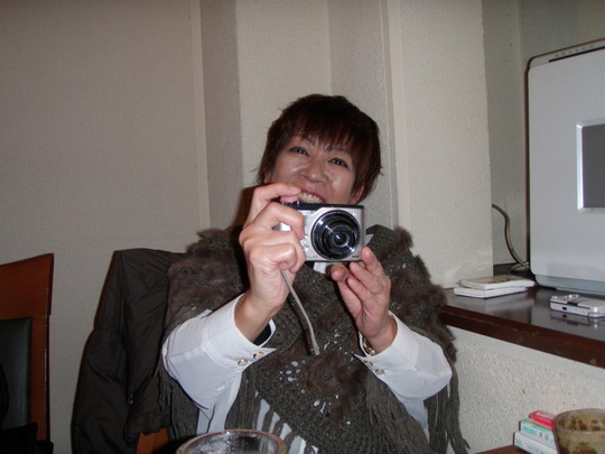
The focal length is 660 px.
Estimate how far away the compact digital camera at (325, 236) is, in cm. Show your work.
Opposite edges: (286, 206), (362, 206)
Real size ≈ 8.4 cm
Apparent size = 362 - 286 = 76 px
Distance = focal length × real size / apparent size = 660 × 8.4 / 76 = 72.9 cm
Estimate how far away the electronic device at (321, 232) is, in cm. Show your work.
Opposite edges: (286, 206), (362, 206)
Real size ≈ 8.4 cm
Apparent size = 362 - 286 = 76 px
Distance = focal length × real size / apparent size = 660 × 8.4 / 76 = 72.9 cm
